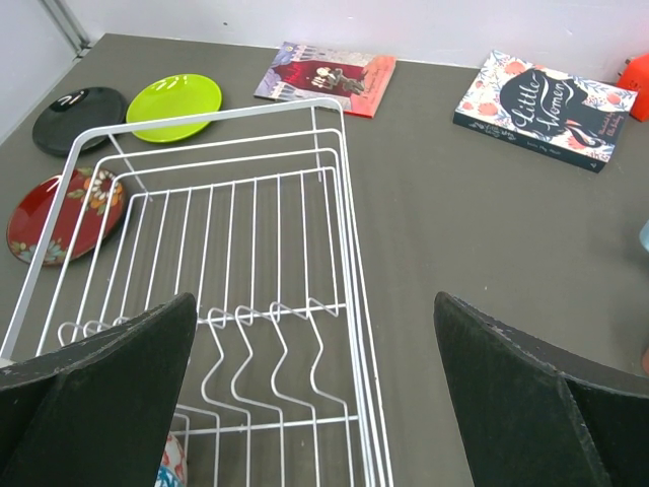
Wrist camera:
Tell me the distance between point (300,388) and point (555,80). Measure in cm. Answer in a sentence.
I'd say 53.1 cm.
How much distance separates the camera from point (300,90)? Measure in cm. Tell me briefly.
Maybe 62.4 cm.
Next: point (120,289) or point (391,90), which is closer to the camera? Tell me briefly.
Point (120,289).
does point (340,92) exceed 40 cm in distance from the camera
yes
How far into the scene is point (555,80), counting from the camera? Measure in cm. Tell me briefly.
About 54.9 cm.
